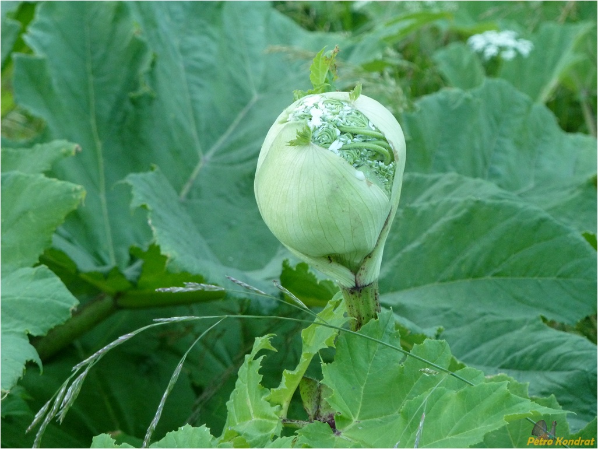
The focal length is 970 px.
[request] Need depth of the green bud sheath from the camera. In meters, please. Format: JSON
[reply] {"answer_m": 0.657}
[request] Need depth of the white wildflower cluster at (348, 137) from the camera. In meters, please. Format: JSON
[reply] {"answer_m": 0.666}
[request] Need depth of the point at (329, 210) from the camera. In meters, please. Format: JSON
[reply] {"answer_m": 0.662}
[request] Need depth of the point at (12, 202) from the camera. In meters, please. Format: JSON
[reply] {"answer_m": 0.974}
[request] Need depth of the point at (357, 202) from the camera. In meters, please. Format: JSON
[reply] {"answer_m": 0.664}
